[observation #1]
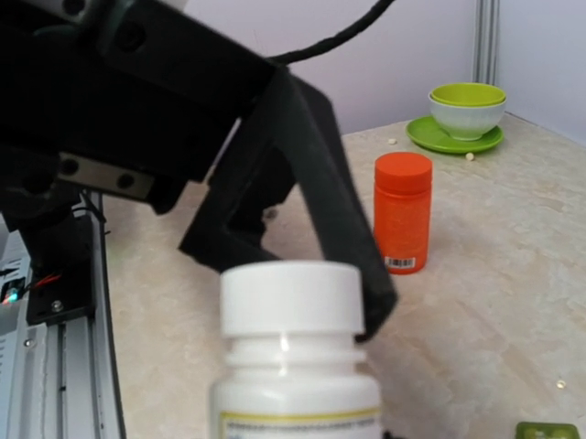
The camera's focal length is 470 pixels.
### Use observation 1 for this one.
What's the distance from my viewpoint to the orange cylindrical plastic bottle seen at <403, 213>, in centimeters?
about 40.4 cm

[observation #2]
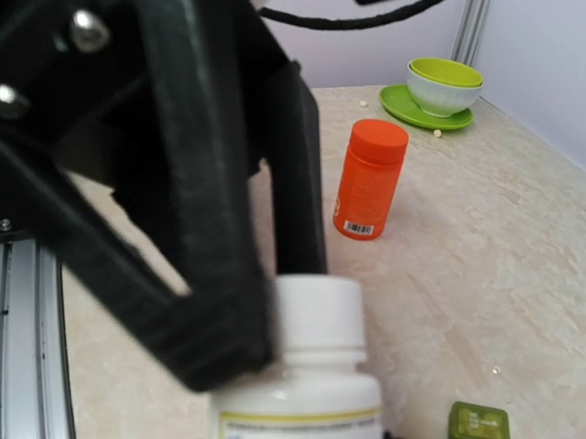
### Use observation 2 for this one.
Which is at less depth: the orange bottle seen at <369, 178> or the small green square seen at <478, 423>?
the small green square

